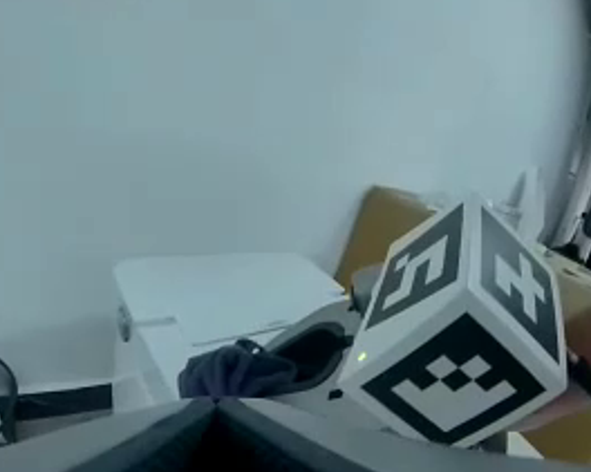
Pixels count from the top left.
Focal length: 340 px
Between the lid at pixel [216, 289] and the spot at [484, 233], how far is it?
(A) 23.6 inches (B) 9.9 inches (C) 15.3 inches
Answer:
(C)
How far off is the spot at [260, 211] from whoever took this picture?
(A) 42.5 inches (B) 14.4 inches (C) 29.6 inches (D) 20.6 inches
Answer:
(C)
What's the distance from my viewpoint to the cloth at pixel [236, 370]?
(A) 8.4 inches (B) 14.7 inches
Answer:
(A)
